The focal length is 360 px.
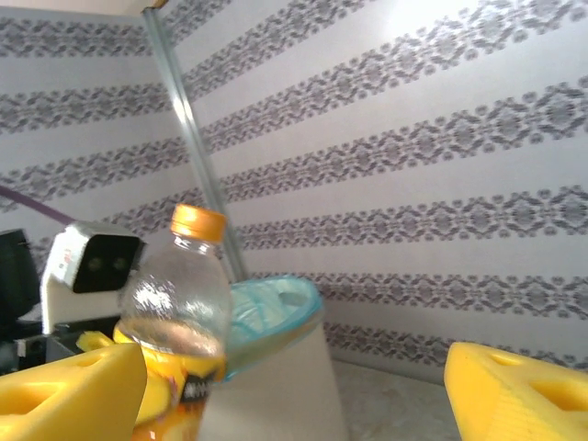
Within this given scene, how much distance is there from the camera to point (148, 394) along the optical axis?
18.2 cm

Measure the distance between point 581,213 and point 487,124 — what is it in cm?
17.3

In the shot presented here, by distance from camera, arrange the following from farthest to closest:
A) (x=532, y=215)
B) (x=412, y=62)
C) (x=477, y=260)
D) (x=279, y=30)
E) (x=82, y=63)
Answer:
(x=82, y=63), (x=279, y=30), (x=477, y=260), (x=412, y=62), (x=532, y=215)

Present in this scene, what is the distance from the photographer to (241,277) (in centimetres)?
100.5

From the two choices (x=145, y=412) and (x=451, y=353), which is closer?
(x=451, y=353)

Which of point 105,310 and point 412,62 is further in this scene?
point 412,62

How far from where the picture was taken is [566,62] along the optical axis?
1.451 ft

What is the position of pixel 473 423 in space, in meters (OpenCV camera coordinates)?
(0.041, 0.045, 0.081)

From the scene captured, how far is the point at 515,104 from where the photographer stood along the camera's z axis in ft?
1.605

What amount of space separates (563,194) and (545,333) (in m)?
0.227

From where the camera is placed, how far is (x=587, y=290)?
509 mm

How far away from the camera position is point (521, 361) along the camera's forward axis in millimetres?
78

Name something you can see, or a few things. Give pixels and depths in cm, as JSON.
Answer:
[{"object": "bin", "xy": [276, 367], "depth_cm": 47.7}]

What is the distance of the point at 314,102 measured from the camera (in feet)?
2.264

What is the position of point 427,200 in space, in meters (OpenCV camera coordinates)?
(0.228, -0.040, 0.616)

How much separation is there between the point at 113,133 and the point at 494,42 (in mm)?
743

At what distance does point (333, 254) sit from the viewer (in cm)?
79.2

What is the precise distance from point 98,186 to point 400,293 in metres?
0.666
